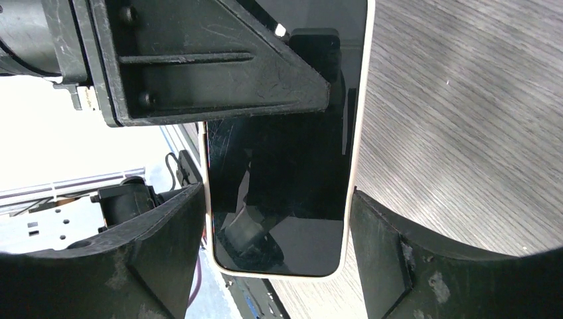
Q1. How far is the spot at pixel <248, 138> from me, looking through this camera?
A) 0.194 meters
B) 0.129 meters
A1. B) 0.129 meters

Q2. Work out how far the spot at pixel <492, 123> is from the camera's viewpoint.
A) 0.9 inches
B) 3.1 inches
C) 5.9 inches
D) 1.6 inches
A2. C) 5.9 inches

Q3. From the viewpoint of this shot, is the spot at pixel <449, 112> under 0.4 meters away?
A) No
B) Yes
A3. B) Yes

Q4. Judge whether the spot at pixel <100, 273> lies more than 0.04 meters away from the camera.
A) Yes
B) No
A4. A) Yes

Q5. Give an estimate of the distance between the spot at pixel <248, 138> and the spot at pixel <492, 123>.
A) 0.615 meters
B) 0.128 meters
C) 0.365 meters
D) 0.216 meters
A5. B) 0.128 meters

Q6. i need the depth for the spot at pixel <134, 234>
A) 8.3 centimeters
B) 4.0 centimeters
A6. A) 8.3 centimeters

